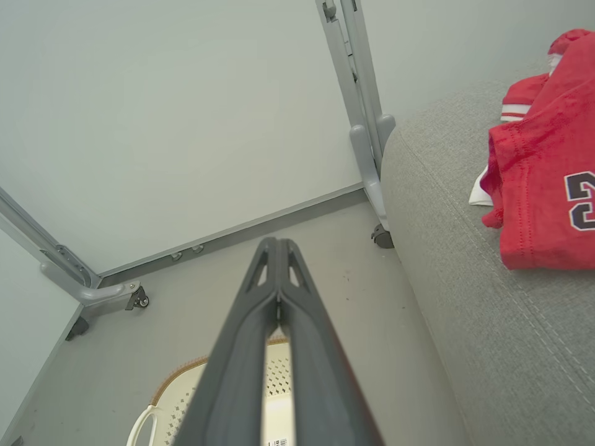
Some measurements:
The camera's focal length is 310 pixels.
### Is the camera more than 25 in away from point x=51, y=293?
yes

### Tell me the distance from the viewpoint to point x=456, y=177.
13.6 in

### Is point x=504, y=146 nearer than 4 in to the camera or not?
no

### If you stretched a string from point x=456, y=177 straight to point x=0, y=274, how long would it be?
41.4 in

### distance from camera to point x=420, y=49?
27.9 in

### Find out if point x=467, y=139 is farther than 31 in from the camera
no

